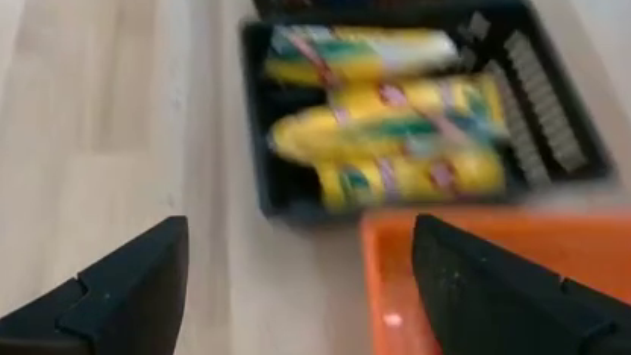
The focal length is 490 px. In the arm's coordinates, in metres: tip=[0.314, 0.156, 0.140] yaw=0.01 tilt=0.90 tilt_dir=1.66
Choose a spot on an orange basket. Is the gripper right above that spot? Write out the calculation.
Orange basket: pixel (613, 248)
Spot straight below the gripper: (301, 345)
Offset right in the picture ~ 0.135 m
Offset up in the picture ~ 0.032 m
Picture right, in the arm's axes = (cos(yaw), sin(yaw)) = (cos(0.01), sin(0.01)) = (1.000, 0.010)
Picture up, in the arm's axes = (-sin(yaw), cos(yaw)) = (-0.010, 1.000)
Move = offset right * picture right + offset up * picture up = 0.135 * (1.000, 0.010) + 0.032 * (-0.010, 1.000) = (0.135, 0.033) m
Goal = tip + move = (0.314, 0.156) + (0.135, 0.033) = (0.449, 0.189) m
Distance to move = sqrt(0.135**2 + 0.033**2) = 0.139 m
Lined up (within 0.02 m)? 0.139 >= 0.02, so no
